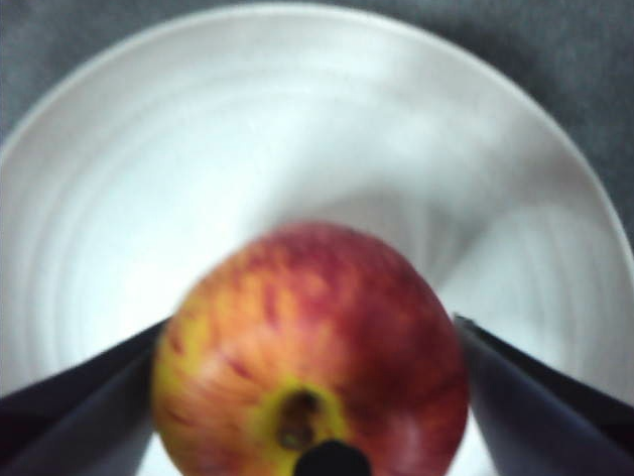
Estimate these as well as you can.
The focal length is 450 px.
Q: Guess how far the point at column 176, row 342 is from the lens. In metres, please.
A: 0.093
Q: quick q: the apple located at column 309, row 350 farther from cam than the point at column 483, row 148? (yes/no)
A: no
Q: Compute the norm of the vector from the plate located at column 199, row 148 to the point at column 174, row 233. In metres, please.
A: 0.029
